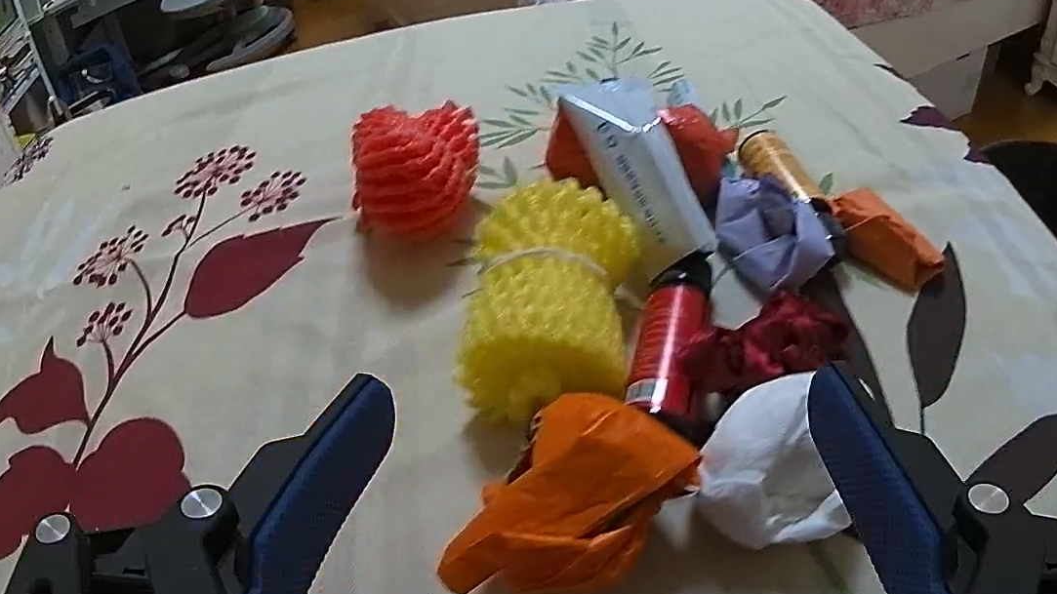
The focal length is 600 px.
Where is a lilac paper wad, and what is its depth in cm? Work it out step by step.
Location: (769, 225)
Edges: (727, 263), (801, 200)
Apparent span = √((801 − 727)² + (263 − 200)²) = 97 px
Physical span ≈ 3.7 cm
Distance = focal length × physical span / apparent span = 600 × 3.7 / 97 = 22.9 cm
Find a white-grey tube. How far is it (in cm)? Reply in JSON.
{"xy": [647, 172], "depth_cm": 21.2}
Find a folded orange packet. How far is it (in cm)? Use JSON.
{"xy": [888, 236], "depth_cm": 21.8}
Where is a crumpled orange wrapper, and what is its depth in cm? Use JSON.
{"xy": [572, 498], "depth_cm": 12.9}
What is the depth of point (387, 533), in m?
0.153
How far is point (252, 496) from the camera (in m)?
0.070
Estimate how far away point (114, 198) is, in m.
0.299
